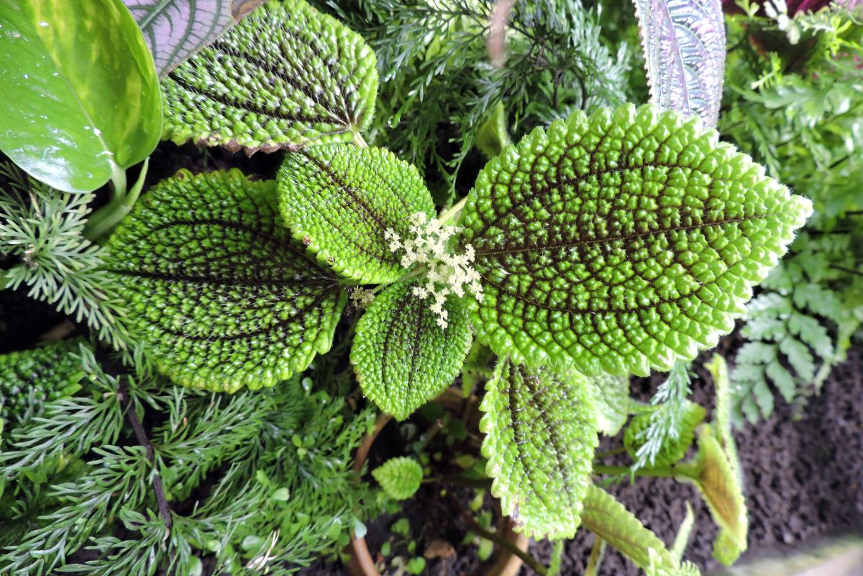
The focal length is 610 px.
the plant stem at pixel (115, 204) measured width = 6 mm
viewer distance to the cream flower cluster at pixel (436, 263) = 176 mm
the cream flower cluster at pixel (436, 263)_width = 27 mm
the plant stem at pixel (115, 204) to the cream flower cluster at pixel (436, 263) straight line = 90 mm
